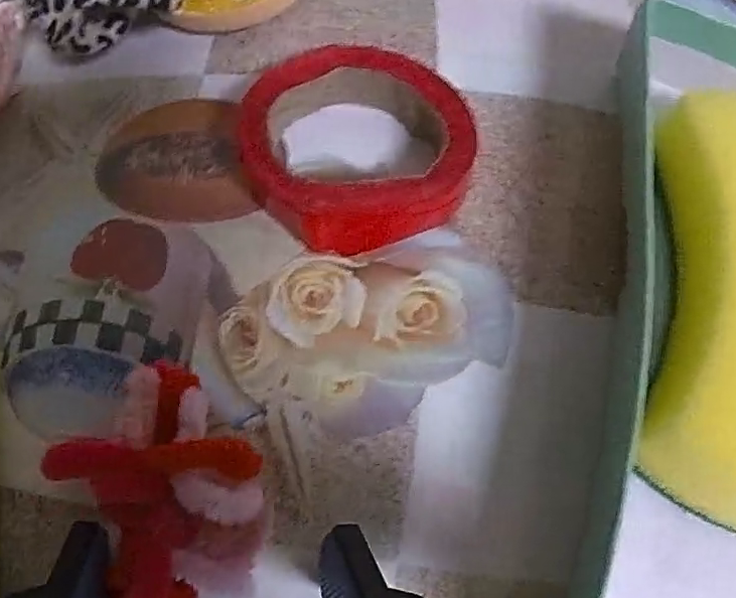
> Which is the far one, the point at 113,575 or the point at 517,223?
the point at 517,223
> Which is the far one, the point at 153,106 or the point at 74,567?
the point at 153,106
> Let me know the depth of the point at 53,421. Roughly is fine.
13 centimetres
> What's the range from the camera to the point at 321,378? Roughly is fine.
14 centimetres
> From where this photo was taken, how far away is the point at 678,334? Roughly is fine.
12 centimetres
